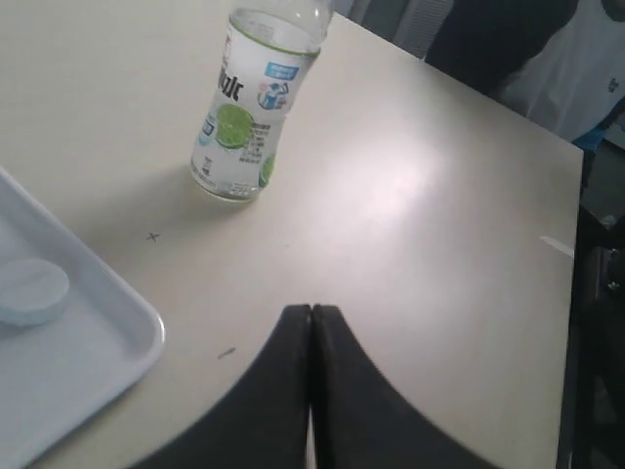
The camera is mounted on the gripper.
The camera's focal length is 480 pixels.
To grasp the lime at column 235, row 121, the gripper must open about twenty-five millimetres.
